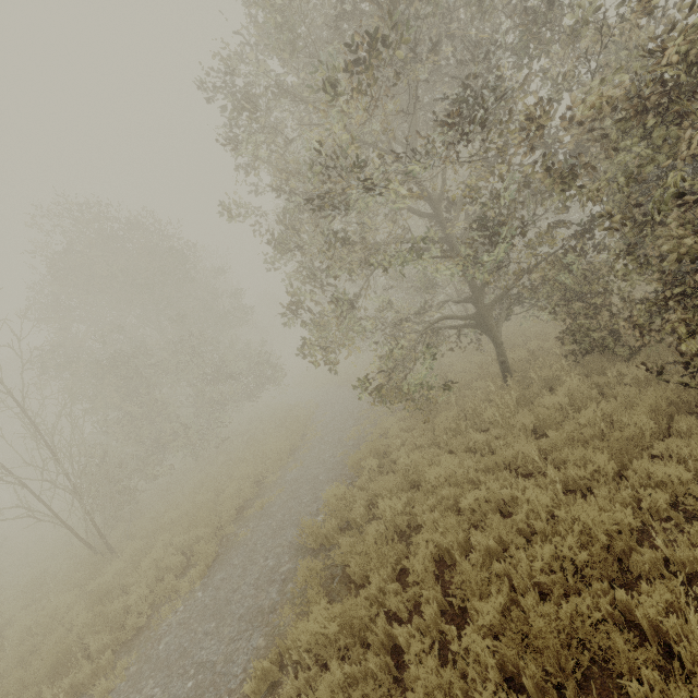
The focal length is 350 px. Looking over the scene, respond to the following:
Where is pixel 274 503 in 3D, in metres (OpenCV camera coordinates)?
(-2.16, 4.46, 10.09)

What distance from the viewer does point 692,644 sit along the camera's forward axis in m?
2.93

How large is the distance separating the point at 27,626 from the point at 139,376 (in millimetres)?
8676

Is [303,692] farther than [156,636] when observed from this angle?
No

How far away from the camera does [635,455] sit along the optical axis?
5309 mm

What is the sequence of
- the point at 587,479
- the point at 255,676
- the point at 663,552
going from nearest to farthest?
1. the point at 663,552
2. the point at 255,676
3. the point at 587,479

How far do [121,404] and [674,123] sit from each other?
19234 mm

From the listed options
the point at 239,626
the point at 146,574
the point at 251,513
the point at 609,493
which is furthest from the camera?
the point at 251,513

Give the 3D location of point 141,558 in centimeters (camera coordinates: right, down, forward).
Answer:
(-512, 517, 860)

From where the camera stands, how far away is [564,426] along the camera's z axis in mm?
6840

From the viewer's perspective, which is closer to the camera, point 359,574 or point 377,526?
point 359,574

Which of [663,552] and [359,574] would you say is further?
[359,574]

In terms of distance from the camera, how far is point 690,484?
4410 millimetres

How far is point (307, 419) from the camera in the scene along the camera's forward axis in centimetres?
1736

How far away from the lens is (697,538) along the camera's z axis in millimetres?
3996

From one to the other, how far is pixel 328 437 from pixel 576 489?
9.28 metres

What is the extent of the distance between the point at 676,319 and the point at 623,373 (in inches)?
152

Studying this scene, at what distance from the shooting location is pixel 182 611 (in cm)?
711

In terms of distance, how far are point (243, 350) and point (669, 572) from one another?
863 inches

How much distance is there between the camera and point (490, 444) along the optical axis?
25.0ft

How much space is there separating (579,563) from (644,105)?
5274 millimetres

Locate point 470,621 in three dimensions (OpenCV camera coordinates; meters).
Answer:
(1.49, 3.34, 4.29)

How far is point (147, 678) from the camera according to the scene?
5.76m
